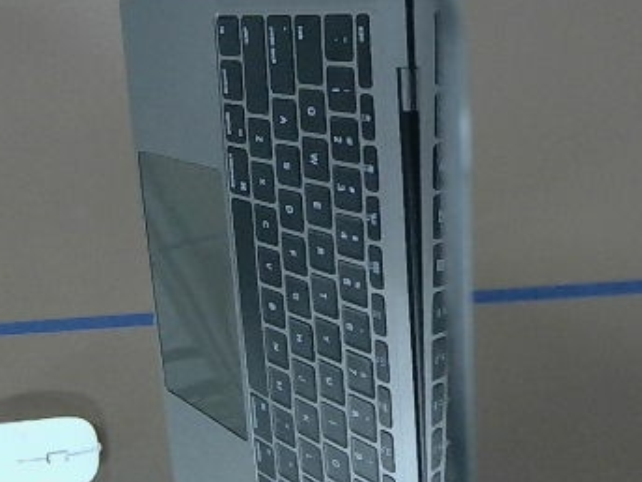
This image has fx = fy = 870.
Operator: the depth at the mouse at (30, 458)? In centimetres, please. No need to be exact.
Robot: 61 centimetres
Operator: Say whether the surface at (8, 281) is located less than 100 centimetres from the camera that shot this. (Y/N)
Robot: Y
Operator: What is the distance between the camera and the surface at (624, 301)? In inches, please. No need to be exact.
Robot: 21 inches
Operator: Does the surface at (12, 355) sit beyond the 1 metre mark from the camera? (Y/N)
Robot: N
